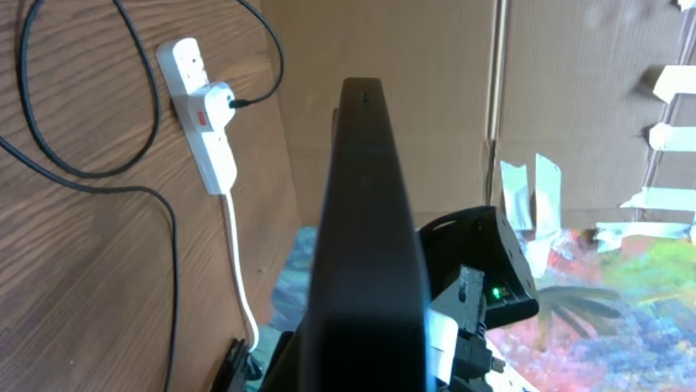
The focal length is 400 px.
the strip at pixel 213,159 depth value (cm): 52
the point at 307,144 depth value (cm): 88
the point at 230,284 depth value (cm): 61
